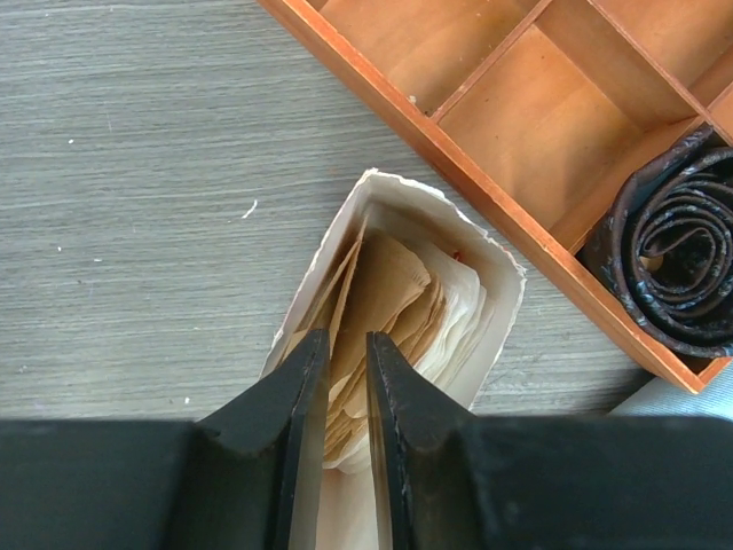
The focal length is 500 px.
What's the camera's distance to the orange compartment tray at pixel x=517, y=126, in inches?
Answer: about 10.2 inches
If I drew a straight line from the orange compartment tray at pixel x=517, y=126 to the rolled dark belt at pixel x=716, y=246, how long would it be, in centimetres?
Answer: about 11.0 centimetres
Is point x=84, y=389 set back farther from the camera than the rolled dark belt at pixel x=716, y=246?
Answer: yes
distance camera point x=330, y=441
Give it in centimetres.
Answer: about 17.9 centimetres
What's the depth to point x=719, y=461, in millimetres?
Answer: about 33 millimetres
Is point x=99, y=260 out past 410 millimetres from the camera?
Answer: no
